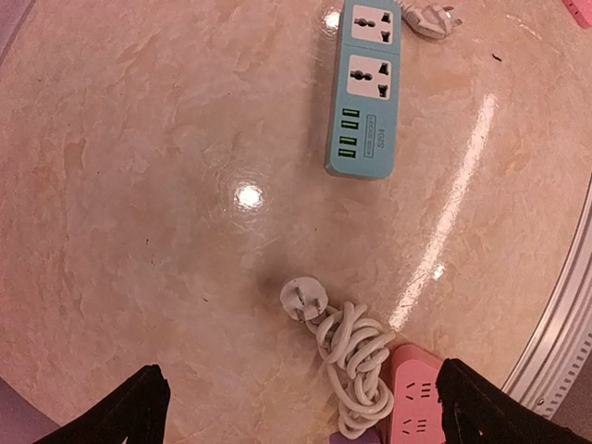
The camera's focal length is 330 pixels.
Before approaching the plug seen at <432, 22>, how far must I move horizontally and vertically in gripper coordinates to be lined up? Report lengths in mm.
Right 119 mm, up 142 mm.
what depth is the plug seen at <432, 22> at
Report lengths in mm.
234 mm.
